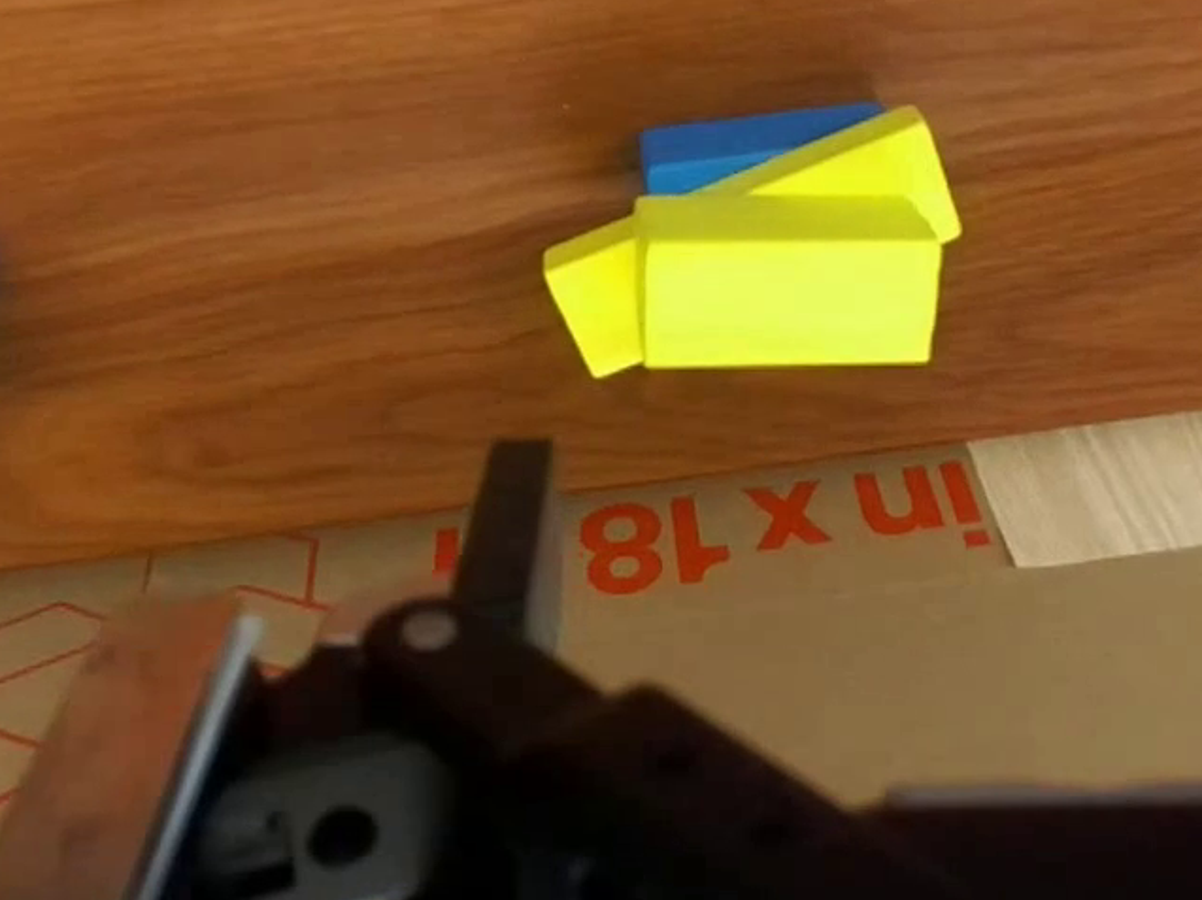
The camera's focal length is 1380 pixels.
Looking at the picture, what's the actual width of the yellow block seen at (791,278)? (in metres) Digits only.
0.036
